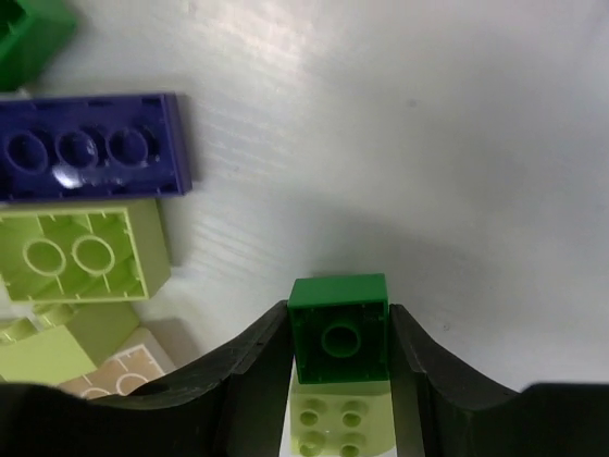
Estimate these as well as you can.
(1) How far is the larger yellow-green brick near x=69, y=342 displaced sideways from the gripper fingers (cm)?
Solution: left 8.7
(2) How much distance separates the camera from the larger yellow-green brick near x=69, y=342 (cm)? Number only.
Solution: 13.6
